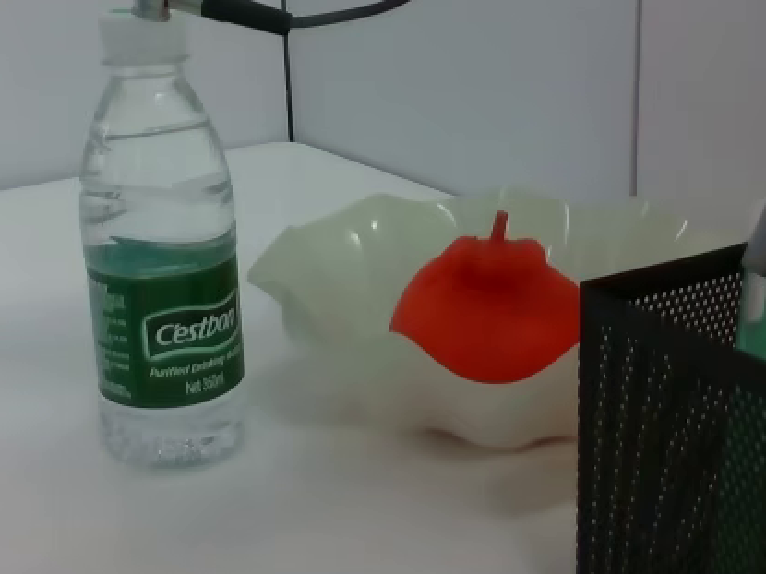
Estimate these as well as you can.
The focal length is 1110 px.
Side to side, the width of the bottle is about 6 cm.
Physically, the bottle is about 17 cm in length.
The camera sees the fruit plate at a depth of 54 cm.
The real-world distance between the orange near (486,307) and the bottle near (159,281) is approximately 13 cm.
